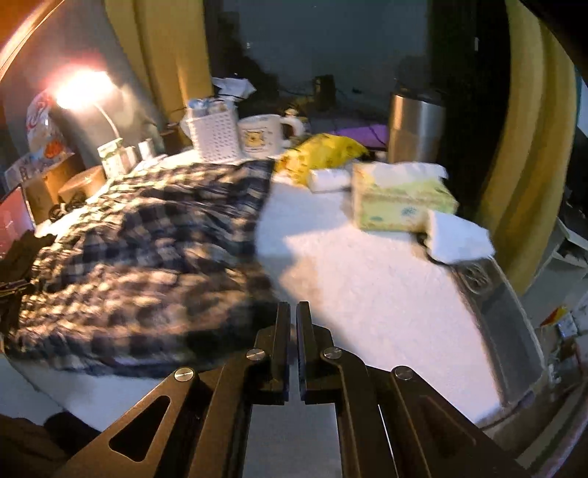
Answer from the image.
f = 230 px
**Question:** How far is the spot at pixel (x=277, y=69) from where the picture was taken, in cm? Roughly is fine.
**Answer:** 43 cm from the camera.

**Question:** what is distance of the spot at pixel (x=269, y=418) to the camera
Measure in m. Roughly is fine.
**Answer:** Somewhere near 0.13 m.

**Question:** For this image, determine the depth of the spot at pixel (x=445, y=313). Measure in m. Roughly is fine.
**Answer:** Its depth is about 0.17 m.

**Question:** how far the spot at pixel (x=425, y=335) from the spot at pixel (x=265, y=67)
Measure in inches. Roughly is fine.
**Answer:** Somewhere around 24 in.

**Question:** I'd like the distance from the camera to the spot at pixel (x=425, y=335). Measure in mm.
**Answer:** 157 mm.

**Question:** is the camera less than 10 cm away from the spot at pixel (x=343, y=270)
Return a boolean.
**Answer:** False

